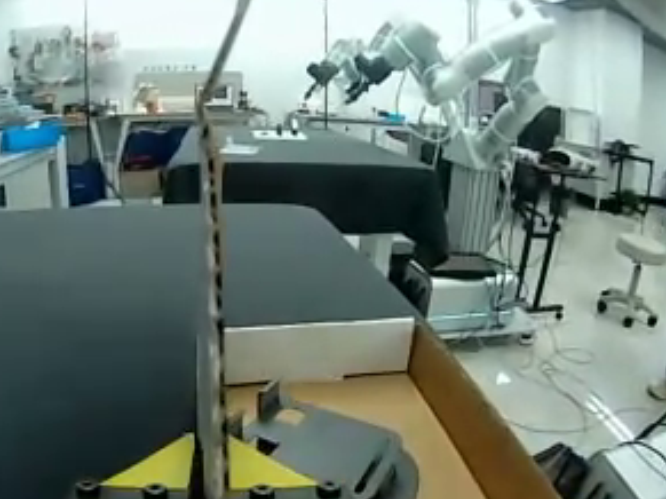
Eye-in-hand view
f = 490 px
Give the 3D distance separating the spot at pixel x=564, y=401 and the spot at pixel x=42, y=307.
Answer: Around 172.4 cm, point to point.
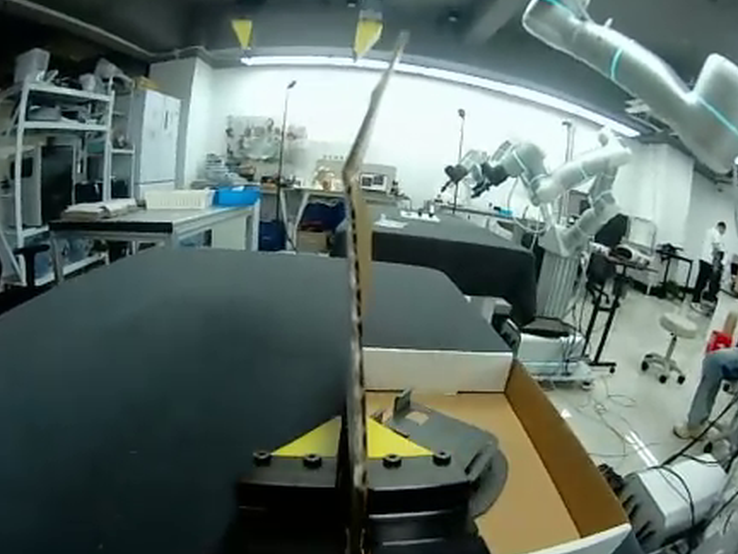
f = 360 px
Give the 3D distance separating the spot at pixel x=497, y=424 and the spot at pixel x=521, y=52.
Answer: Around 493.3 cm, point to point.
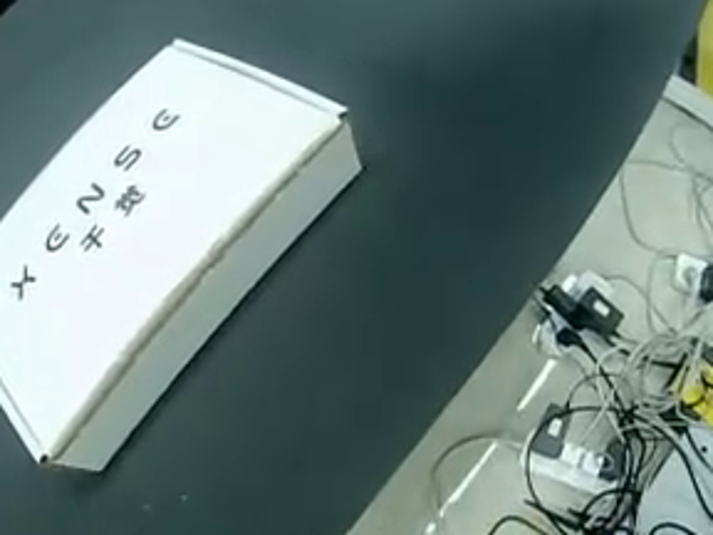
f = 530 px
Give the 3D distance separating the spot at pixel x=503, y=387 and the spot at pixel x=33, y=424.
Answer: Around 84.3 cm, point to point.
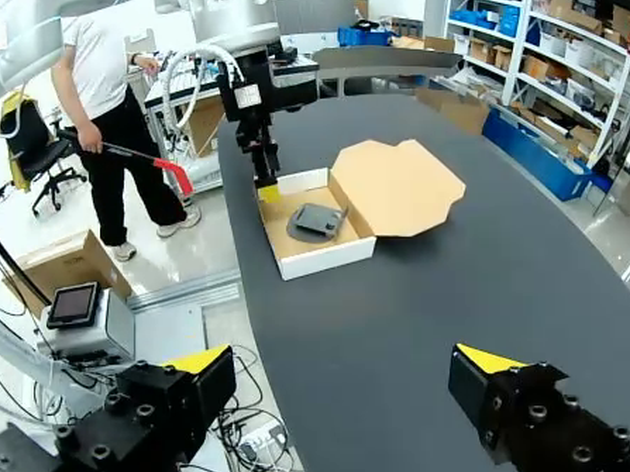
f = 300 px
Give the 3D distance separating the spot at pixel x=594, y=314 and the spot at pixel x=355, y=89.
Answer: Around 287.1 cm, point to point.
